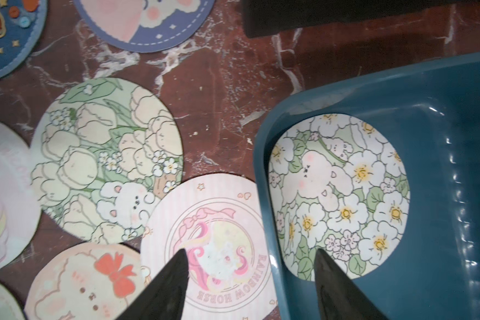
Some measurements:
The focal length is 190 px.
fingertips → the bent coaster seen at (107, 153) ... 0.22 m
axial distance tip to the flowered coaster seen at (339, 188) ... 0.11 m
lateral correction for the flowered coaster seen at (339, 188) ... Right
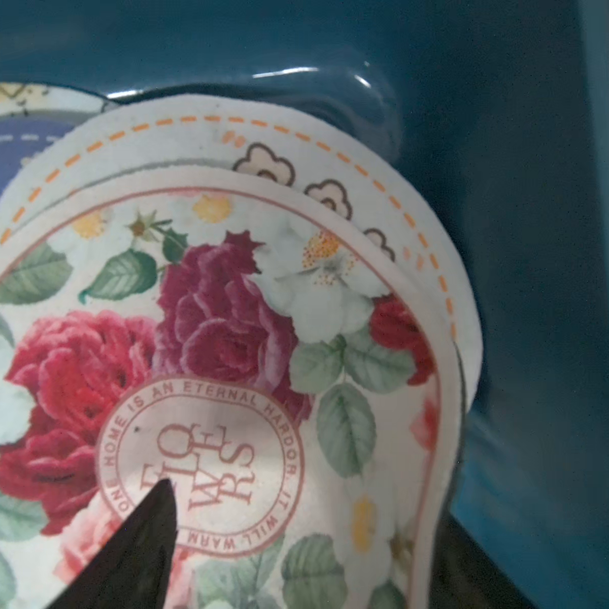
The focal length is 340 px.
fingertips → the floral coaster seen at (218, 347) ... 0.05 m
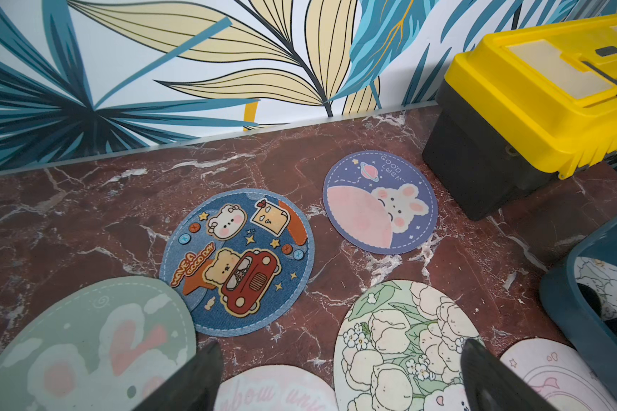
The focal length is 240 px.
fingertips → the purple bunny coaster seen at (379, 195) ... 0.29 m
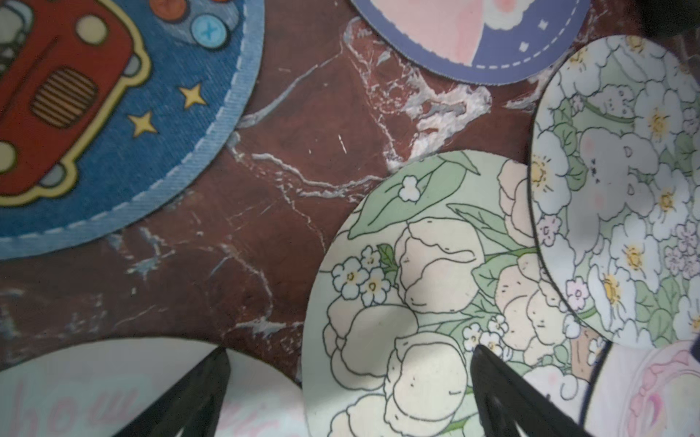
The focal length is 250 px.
fingertips → the tulip coaster seen at (616, 157) ... 0.19 m
